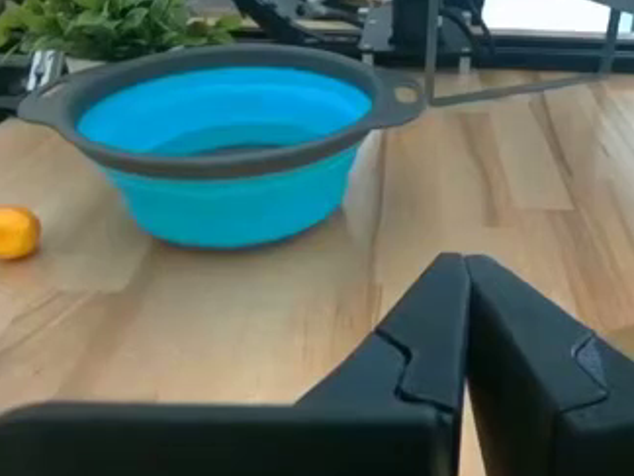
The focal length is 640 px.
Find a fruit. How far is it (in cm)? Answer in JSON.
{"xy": [8, 224], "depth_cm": 36.2}
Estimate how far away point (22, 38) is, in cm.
45.8
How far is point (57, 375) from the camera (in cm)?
29.5
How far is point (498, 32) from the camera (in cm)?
76.7
